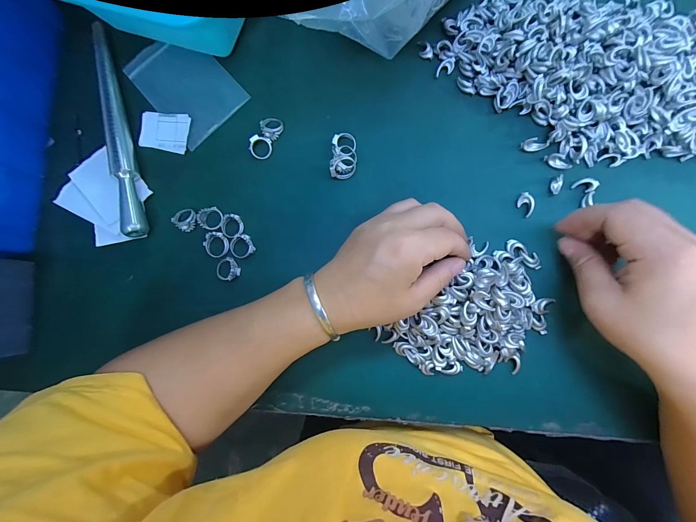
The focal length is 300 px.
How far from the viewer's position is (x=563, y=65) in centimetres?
25.5

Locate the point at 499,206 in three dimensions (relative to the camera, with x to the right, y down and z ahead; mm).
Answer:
(134, -48, 265)

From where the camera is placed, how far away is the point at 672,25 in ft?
0.80

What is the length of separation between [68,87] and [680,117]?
22.30 inches

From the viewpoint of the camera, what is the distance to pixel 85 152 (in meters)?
0.32

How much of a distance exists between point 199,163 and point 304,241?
5.24 inches

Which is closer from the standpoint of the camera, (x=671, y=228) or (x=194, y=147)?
(x=671, y=228)

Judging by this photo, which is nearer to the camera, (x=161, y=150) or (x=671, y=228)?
(x=671, y=228)

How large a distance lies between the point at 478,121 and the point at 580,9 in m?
0.12

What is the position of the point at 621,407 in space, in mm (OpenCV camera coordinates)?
(214, 114, 234)

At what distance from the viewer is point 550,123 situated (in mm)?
262

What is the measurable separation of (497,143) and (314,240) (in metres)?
0.19

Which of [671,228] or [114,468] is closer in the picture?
[114,468]

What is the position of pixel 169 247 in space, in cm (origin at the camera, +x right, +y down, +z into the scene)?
(-17.4, -1.4, 29.2)

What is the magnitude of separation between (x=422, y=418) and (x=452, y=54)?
1.071 ft

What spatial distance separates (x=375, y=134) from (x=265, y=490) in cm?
28.2

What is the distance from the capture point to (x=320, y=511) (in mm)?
153

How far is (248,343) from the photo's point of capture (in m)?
0.21

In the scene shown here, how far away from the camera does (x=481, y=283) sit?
23.8cm

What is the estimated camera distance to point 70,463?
140 millimetres

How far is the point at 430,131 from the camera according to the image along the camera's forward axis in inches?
10.98

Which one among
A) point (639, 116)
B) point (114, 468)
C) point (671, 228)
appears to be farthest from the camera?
point (639, 116)

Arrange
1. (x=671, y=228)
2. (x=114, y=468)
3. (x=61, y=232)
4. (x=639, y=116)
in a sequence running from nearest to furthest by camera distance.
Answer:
1. (x=114, y=468)
2. (x=671, y=228)
3. (x=639, y=116)
4. (x=61, y=232)
